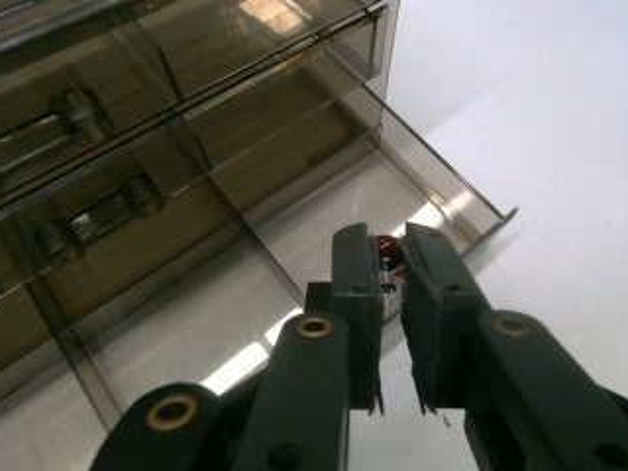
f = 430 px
Can you tell me whether point (126, 252) or the drawer near (436, 201) is closer to the camera? Answer: point (126, 252)
Point (91, 61) and point (389, 432): which of them is farther from the lens? Answer: point (389, 432)
the moulded handle near (8, 148) further than 8.1 in from cam
True or false? Answer: false
